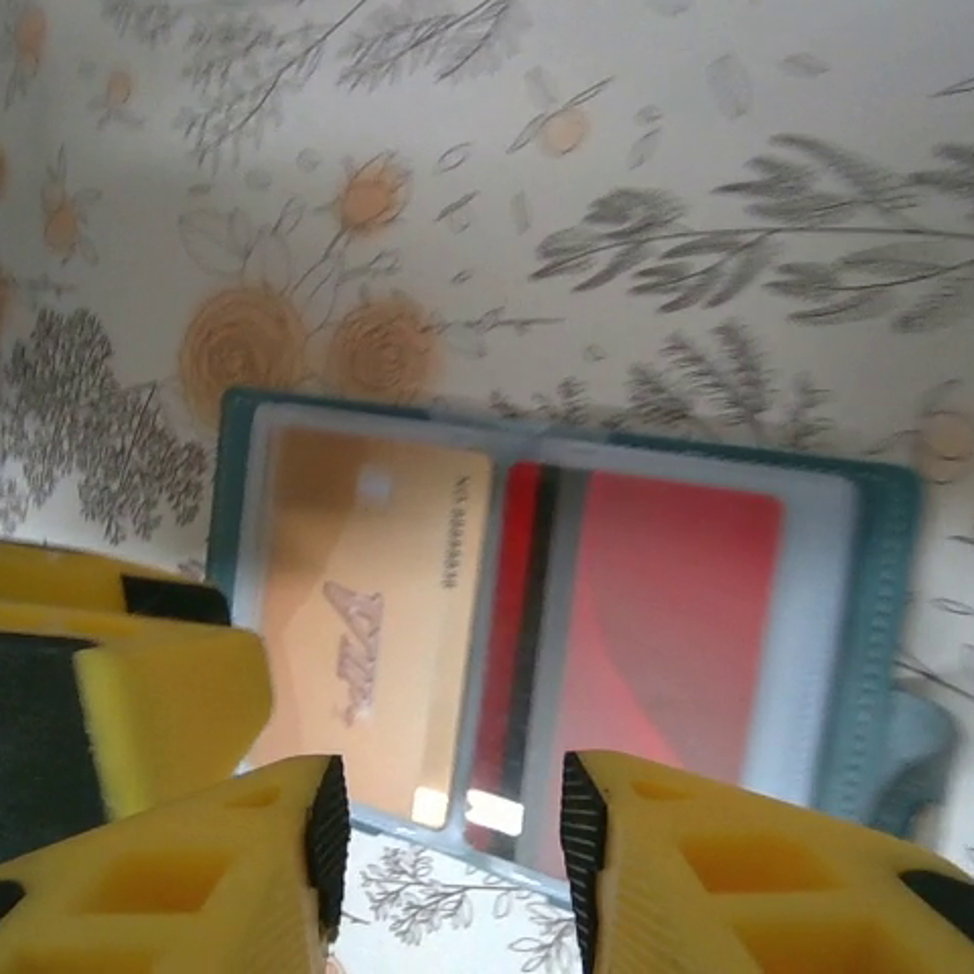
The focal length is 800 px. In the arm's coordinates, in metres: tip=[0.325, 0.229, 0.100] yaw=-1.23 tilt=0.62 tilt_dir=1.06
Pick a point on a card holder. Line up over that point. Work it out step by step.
Card holder: pixel (628, 546)
Going straight down, the gripper lands at: (605, 665)
Error right in the image ≈ 0.004 m
Error up in the image ≈ 0.024 m
Image right, in the arm's axes = (cos(yaw), sin(yaw)) = (cos(-1.23), sin(-1.23)) = (0.334, -0.942)
Image up, in the arm's axes = (-sin(yaw), cos(yaw)) = (0.942, 0.334)
Move = error right * image right + error up * image up = 0.004 * (0.334, -0.942) + 0.024 * (0.942, 0.334) = (0.024, 0.004) m
Goal = tip + move = (0.325, 0.229) + (0.024, 0.004) = (0.349, 0.233) m
Length of the move = sqrt(0.024^2 + 0.004^2) = 0.024 m
Lined up before the move (within 0.02 m)? 0.024 >= 0.02, so no
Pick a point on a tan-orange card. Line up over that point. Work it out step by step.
Tan-orange card: pixel (374, 522)
Going straight down, the gripper lands at: (605, 665)
Error right in the image ≈ -0.054 m
Error up in the image ≈ 0.029 m
Image right, in the arm's axes = (cos(yaw), sin(yaw)) = (cos(-1.23), sin(-1.23)) = (0.334, -0.942)
Image up, in the arm's axes = (-sin(yaw), cos(yaw)) = (0.942, 0.334)
Move = error right * image right + error up * image up = -0.054 * (0.334, -0.942) + 0.029 * (0.942, 0.334) = (0.009, 0.061) m
Goal = tip + move = (0.325, 0.229) + (0.009, 0.061) = (0.334, 0.290) m
Length of the move = sqrt(0.009^2 + 0.061^2) = 0.062 m
Lined up before the move (within 0.02 m)? 0.062 >= 0.02, so no
